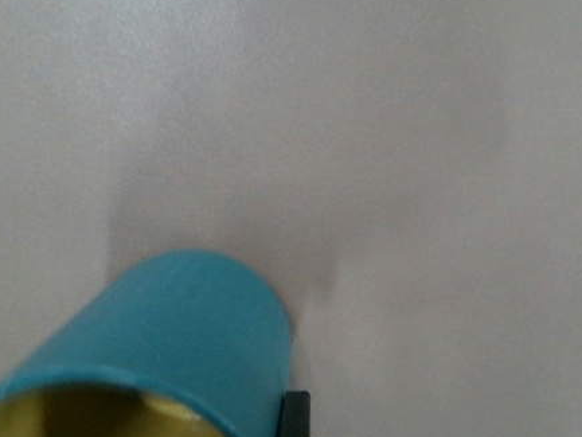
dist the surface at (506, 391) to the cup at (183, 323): 15.6 centimetres
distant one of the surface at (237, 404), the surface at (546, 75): the surface at (546, 75)
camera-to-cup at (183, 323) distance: 13.9 centimetres
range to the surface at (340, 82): 19.9 centimetres
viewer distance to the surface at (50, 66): 19.6 centimetres
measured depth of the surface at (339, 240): 20.9 centimetres
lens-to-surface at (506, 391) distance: 22.2 centimetres
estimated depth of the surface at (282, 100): 20.0 centimetres
